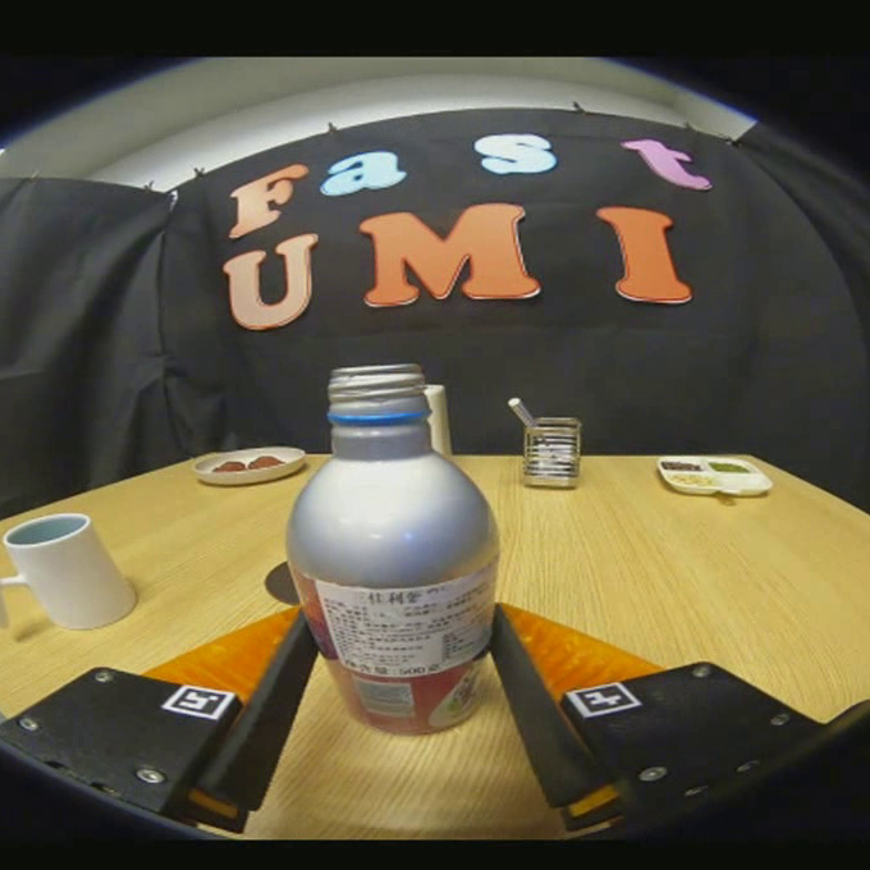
**Determine whether the silver bottle is wider than 100 mm. Yes or no?**
No

**I want to know how far the dark round coaster is from the camera. Give it in millimeters. No need to be exact. Digits only.**
332

**The wooden table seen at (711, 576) and the utensil: which is further from the camera?**
utensil

